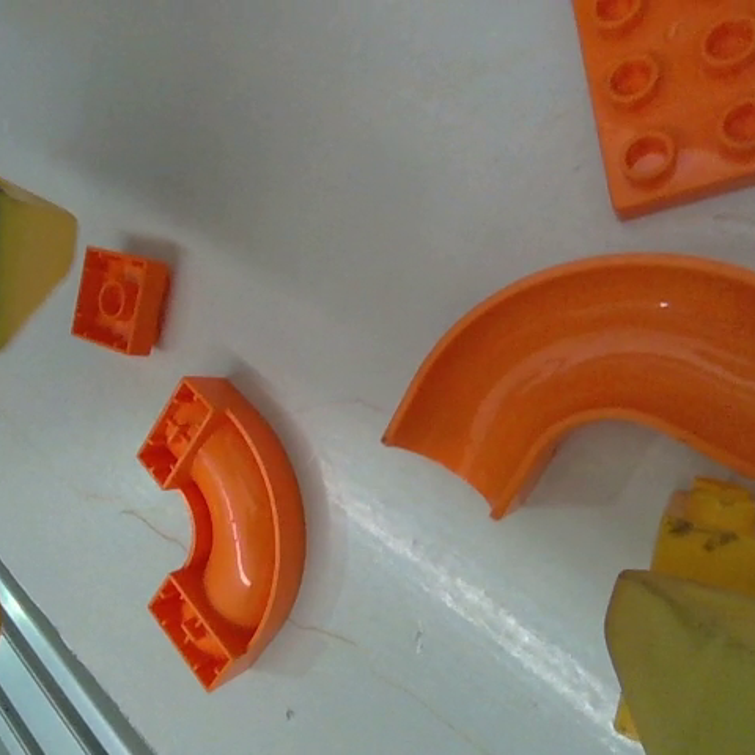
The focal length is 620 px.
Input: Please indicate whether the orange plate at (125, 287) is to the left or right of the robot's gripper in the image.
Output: Left
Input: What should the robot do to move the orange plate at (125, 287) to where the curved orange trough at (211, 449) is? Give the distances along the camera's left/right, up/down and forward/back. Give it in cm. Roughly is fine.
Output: 3 centimeters right, then 5 centimeters down, then 3 centimeters back
